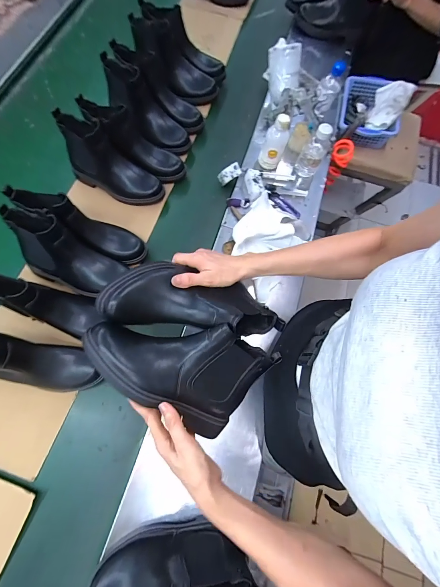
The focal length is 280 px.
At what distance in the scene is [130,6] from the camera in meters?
1.071

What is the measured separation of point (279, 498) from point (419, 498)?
1.289 metres

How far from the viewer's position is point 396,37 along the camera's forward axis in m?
1.047

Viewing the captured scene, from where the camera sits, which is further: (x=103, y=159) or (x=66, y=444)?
(x=103, y=159)

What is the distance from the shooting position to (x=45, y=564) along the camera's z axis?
474 mm

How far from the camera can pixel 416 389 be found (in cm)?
20.8

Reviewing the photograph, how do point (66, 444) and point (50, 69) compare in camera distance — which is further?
point (50, 69)

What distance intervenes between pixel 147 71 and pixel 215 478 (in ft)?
2.968

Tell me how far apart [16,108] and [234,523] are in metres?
1.124

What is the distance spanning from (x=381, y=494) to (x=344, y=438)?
4.5cm

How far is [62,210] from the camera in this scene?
1.777ft

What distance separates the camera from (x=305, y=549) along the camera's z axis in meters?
0.294

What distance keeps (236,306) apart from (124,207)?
0.506 m

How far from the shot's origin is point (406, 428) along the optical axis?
20.1cm

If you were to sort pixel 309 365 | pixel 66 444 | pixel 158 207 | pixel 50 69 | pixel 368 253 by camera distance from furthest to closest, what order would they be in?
pixel 50 69 > pixel 158 207 > pixel 66 444 > pixel 368 253 > pixel 309 365

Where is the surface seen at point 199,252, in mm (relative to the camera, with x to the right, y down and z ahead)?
(-34, -66, 452)

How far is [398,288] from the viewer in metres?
0.246

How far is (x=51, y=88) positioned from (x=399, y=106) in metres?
1.079

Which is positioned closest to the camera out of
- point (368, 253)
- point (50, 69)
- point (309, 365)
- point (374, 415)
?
point (374, 415)

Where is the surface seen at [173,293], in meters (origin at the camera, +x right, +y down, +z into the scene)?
(-0.075, 0.001, 0.435)

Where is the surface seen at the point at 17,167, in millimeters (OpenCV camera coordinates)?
(-566, -350, 764)

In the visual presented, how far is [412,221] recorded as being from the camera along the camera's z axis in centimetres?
37.4

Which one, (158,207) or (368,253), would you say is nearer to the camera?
(368,253)
